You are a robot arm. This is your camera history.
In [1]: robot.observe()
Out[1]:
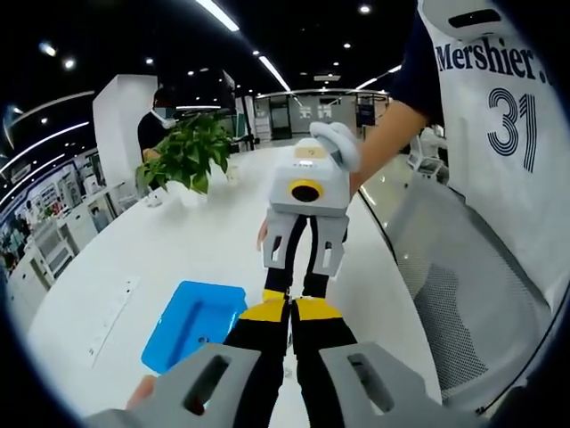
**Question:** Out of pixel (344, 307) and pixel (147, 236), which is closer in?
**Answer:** pixel (344, 307)

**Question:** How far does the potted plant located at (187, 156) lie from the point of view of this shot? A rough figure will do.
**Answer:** about 20in

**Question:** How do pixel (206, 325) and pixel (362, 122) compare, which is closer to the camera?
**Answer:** pixel (206, 325)

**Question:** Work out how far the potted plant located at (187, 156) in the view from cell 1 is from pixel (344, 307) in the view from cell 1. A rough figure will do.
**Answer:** about 23in

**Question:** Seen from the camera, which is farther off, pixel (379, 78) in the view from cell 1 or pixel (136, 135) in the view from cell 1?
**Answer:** pixel (379, 78) in the view from cell 1

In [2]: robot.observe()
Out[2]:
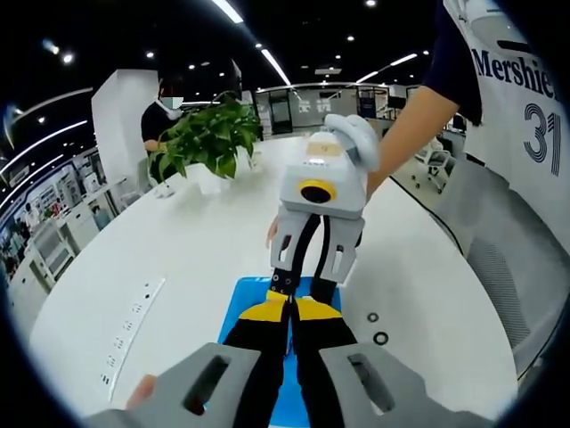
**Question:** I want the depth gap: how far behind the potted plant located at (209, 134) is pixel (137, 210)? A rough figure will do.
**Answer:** about 7in

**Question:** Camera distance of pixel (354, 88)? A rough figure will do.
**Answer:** about 181in

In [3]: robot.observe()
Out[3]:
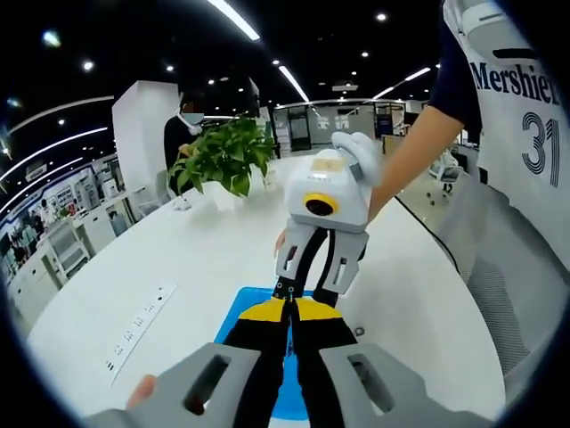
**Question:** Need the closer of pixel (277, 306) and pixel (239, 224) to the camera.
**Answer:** pixel (277, 306)

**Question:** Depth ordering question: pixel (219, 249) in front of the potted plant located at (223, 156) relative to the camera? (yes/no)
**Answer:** yes

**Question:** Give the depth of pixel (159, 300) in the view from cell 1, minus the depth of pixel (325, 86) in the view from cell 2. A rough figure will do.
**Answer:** -173in

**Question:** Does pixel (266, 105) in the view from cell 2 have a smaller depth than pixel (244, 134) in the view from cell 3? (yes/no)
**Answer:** no

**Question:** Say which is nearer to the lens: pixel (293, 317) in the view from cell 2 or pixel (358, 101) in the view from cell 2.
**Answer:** pixel (293, 317) in the view from cell 2

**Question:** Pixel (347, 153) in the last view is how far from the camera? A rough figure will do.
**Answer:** about 6in

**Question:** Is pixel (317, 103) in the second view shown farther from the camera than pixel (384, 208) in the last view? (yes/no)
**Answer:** yes

